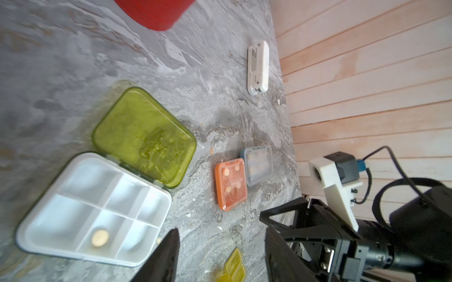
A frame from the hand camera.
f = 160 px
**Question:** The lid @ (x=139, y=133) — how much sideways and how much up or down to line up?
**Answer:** Left 8.6 centimeters / up 2.3 centimeters

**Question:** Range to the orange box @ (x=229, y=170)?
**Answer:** Approximately 24.7 centimeters

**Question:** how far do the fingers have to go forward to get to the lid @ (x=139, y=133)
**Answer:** Approximately 8.9 centimeters

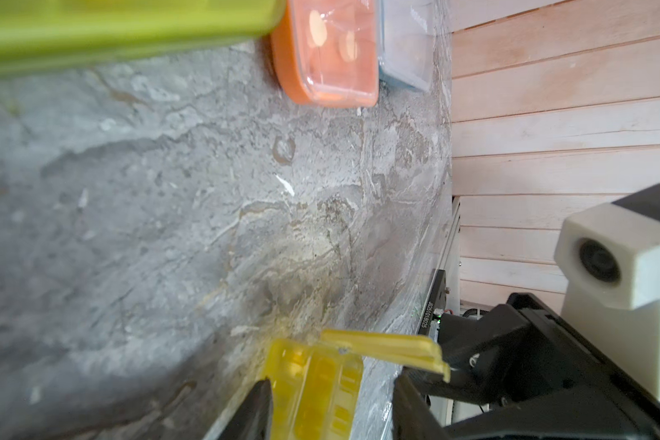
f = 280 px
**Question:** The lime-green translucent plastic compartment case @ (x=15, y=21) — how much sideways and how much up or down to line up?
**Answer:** Left 4.1 centimeters / up 9.4 centimeters

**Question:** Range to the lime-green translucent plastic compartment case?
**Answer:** Approximately 3.6 centimeters

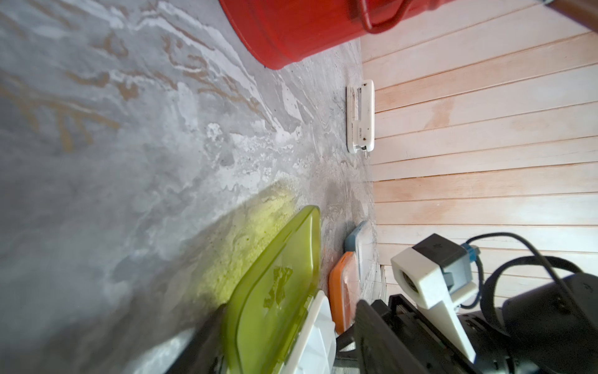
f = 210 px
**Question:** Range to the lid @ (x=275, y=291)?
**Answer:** Approximately 12.9 centimeters

